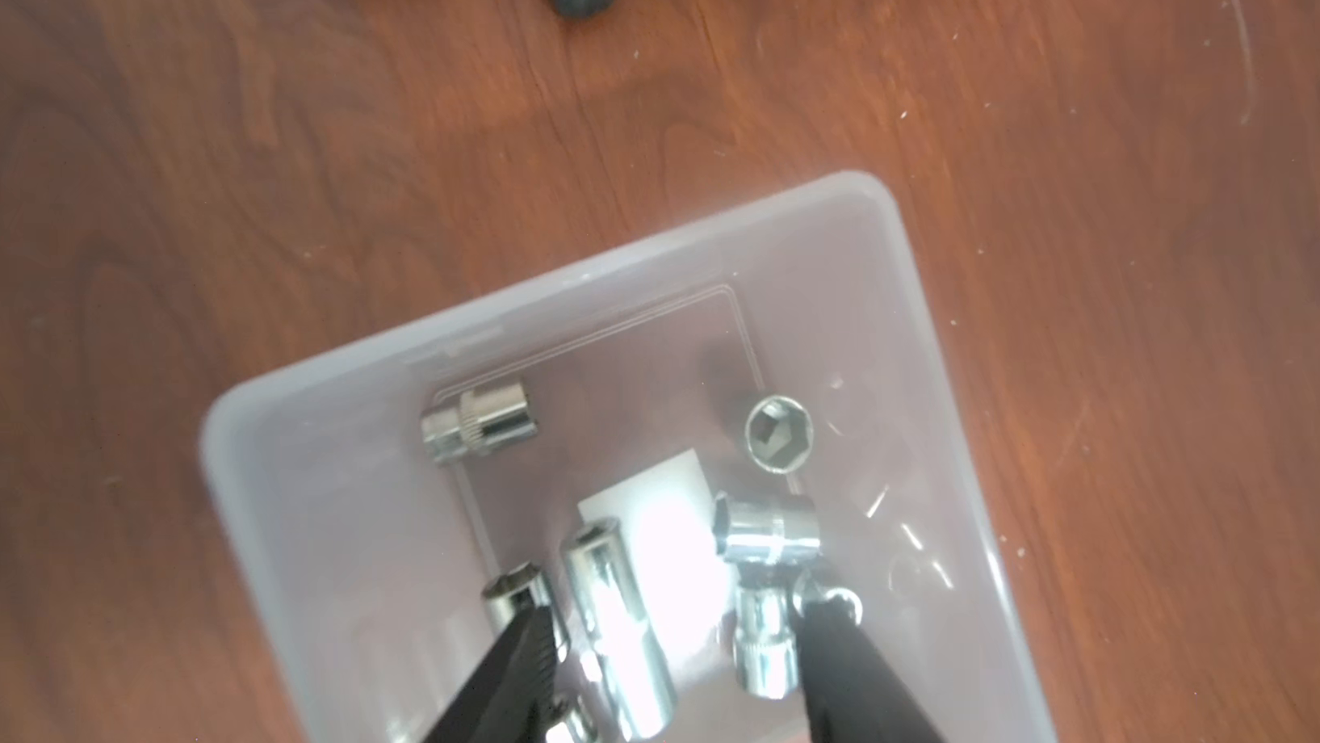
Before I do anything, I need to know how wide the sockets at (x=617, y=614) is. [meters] Maybe 0.017 m.
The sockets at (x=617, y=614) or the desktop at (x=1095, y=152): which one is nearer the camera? It's the sockets.
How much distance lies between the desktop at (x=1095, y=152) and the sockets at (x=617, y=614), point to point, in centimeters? That's roughly 21.0 cm.
